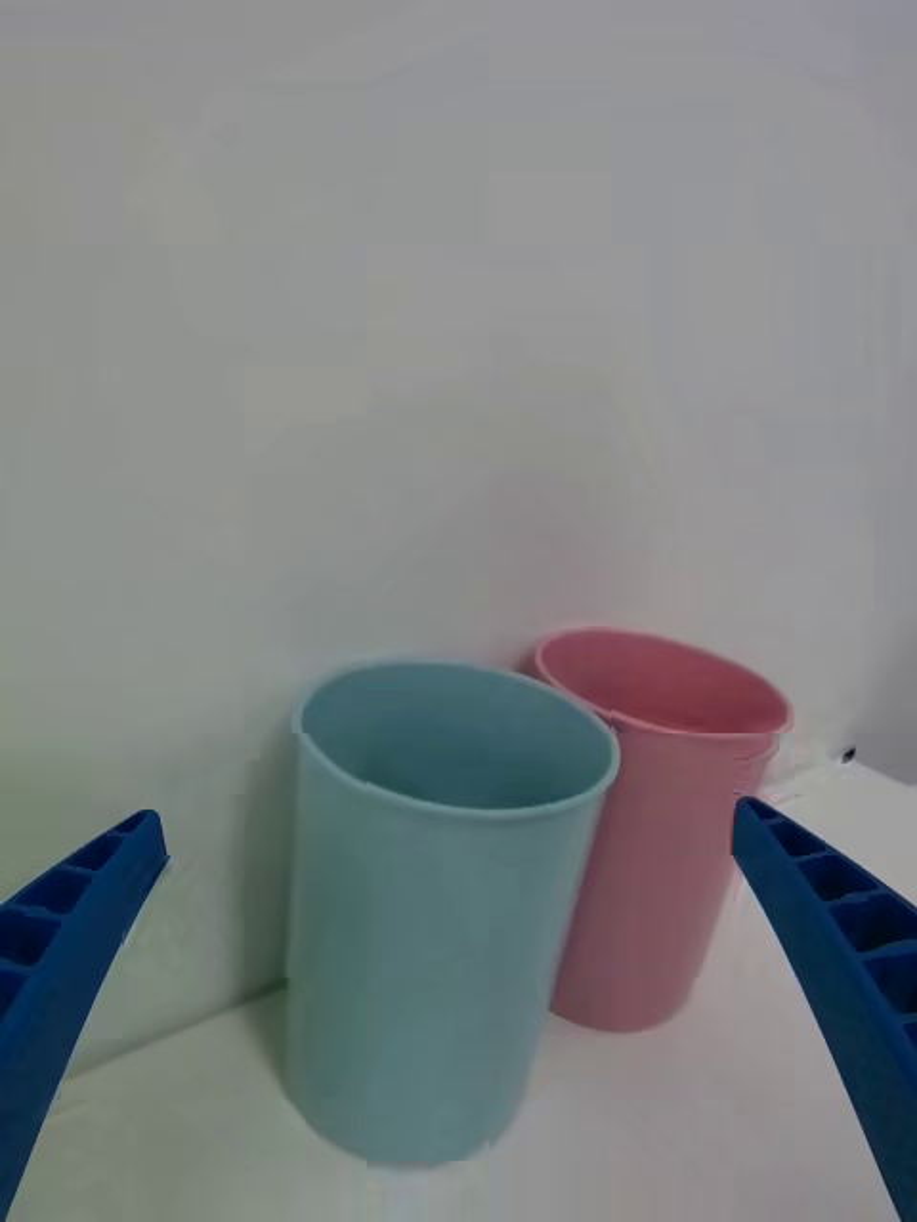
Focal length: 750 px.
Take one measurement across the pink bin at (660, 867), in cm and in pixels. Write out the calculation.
Physical size ≈ 25.3 cm
Edges: (657, 638), (680, 1006)
Size in the image = √((680 - 657)² + (1006 - 638)²) = 369 px
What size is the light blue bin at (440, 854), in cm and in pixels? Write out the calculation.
Physical size ≈ 26.4 cm
Edges: (446, 1159), (458, 664)
Size in the image = √((458 - 446)² + (1159 - 664)²) = 495 px
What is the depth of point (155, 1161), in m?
0.378
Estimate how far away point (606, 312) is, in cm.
45.6
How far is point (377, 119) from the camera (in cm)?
33.9
